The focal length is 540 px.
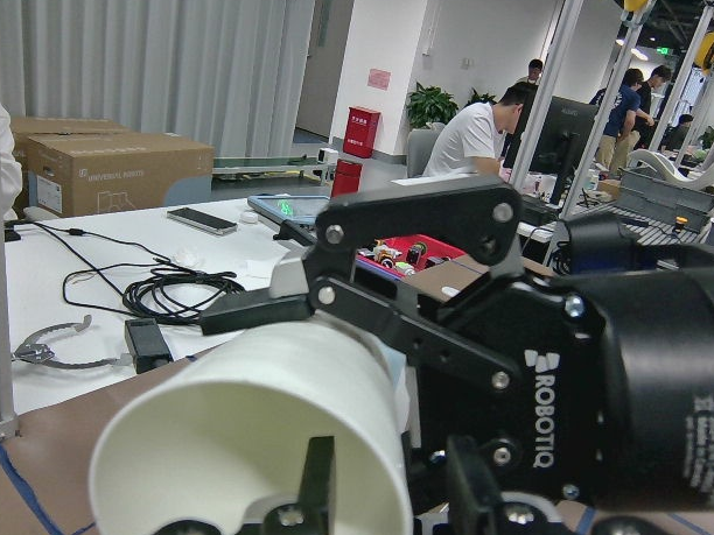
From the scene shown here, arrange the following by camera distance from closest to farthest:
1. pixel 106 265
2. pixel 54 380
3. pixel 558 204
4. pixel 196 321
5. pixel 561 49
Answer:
pixel 54 380, pixel 196 321, pixel 106 265, pixel 561 49, pixel 558 204

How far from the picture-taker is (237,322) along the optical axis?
0.561ft

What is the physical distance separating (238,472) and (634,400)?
4.94 inches

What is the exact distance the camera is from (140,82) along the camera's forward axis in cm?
358.7

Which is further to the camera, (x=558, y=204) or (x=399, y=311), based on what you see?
(x=558, y=204)

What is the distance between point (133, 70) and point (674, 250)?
388.2cm

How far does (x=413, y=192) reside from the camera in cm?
16.0

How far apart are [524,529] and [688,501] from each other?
2.79 inches

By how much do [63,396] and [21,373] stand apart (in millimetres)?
75

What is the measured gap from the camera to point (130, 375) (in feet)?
2.454

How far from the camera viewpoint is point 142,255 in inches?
43.63

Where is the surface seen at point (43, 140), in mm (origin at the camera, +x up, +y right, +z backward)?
(630, -1551, -2686)

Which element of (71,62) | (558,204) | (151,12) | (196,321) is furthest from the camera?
(151,12)

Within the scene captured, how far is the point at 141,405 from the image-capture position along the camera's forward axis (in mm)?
153

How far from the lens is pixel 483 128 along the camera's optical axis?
2551 mm

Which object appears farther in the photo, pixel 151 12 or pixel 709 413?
pixel 151 12

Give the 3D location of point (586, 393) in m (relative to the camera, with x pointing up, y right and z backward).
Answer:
(-0.038, 0.069, -0.161)

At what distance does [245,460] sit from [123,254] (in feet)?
3.329

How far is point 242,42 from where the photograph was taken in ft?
13.242

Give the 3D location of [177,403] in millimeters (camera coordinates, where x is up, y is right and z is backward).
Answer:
(-42, -55, -165)

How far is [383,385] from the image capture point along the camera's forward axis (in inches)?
6.49

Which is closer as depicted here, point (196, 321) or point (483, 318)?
point (483, 318)

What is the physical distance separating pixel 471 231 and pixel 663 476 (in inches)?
3.26
